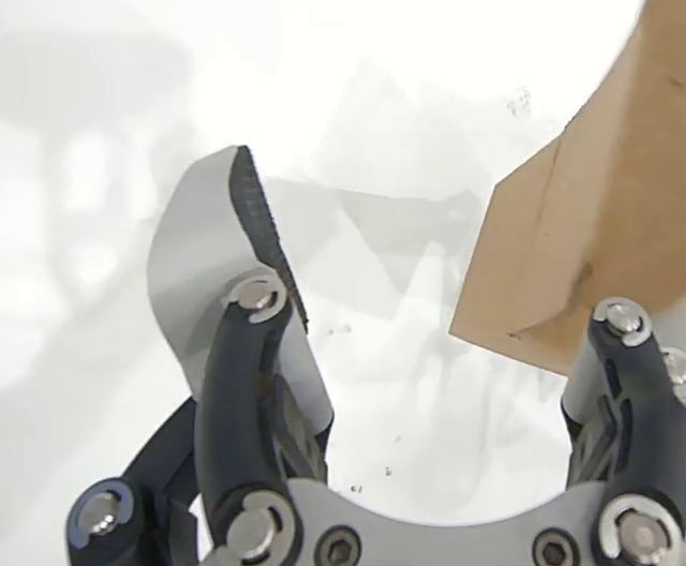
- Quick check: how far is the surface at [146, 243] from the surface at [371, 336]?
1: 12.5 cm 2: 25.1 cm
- 1
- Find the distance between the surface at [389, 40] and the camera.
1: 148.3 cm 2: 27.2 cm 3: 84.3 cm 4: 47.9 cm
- 2
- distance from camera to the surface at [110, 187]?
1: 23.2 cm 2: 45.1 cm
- 1
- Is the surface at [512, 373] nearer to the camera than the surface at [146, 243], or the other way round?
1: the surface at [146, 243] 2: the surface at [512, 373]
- 1
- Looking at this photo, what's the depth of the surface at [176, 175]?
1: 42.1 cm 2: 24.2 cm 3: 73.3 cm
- 2
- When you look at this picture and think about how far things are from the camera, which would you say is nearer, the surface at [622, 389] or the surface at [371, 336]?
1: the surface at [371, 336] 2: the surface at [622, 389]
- 2
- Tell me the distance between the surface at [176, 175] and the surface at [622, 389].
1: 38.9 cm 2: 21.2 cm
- 2
